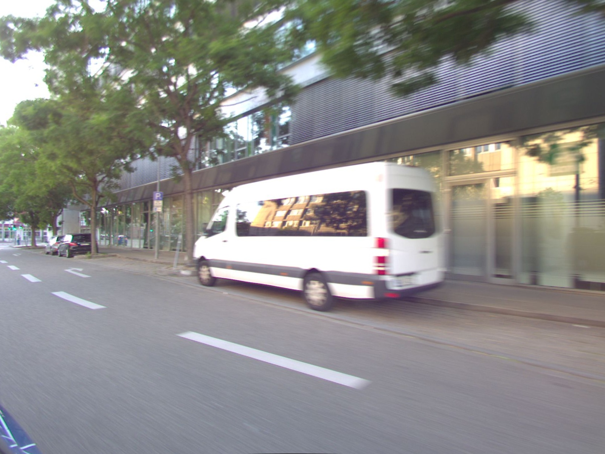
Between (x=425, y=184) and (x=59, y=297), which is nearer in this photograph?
(x=425, y=184)

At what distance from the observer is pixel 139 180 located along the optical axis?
2796 centimetres

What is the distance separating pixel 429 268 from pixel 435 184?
1.53 m

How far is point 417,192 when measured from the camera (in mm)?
6350

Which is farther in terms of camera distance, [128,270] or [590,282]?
[128,270]

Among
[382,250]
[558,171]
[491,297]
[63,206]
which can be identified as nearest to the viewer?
[382,250]

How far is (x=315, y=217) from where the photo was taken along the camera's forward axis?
267 inches

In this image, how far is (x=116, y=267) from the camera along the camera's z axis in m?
16.6

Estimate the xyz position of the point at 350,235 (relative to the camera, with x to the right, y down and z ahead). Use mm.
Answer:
(811, 134, 6356)

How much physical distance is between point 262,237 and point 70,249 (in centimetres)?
2067

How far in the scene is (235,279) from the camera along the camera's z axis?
892cm

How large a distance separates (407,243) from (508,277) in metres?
5.25

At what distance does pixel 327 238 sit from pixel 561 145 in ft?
19.1

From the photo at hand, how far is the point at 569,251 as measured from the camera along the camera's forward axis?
8.26 meters

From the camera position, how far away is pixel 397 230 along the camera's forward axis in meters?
5.86

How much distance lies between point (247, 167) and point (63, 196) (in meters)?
22.1

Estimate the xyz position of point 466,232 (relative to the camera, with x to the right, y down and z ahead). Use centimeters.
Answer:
(416, 15, 962)

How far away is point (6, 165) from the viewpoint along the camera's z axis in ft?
63.4

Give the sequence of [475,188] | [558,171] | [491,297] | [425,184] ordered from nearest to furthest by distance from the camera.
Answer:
[425,184] → [491,297] → [558,171] → [475,188]

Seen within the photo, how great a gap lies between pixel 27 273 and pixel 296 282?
1296 cm

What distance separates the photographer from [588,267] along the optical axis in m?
7.99

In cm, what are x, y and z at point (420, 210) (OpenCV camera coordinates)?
(198, -27, 638)

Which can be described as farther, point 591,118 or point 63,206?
point 63,206
